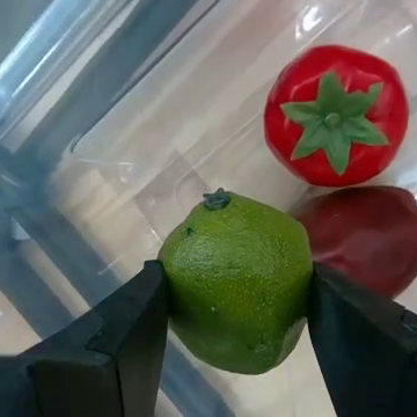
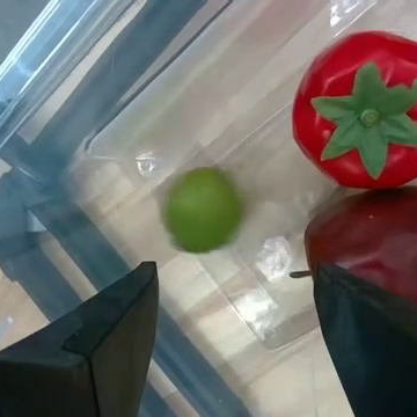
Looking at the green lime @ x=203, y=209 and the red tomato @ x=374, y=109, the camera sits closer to the red tomato.
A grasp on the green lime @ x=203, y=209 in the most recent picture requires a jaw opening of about 4.9 cm.
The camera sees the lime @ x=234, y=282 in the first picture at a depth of 8.8 cm.
